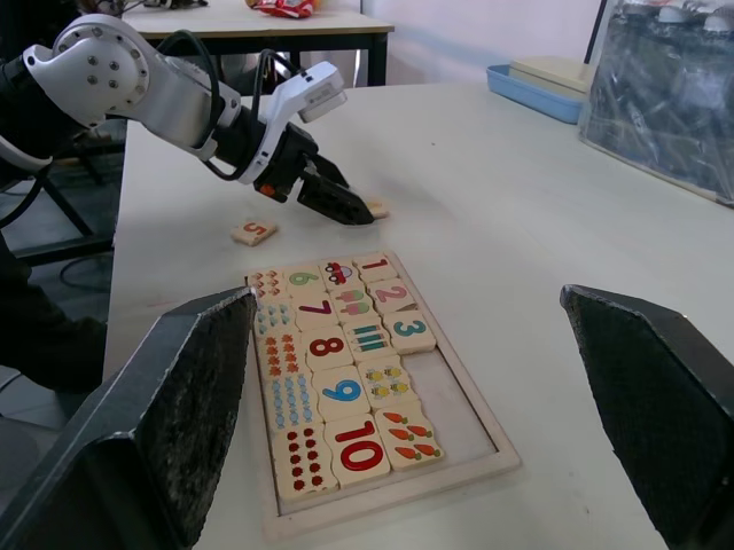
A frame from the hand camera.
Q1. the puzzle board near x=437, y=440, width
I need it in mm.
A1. approx. 128 millimetres

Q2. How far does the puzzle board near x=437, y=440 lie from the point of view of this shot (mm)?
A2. approx. 233 millimetres

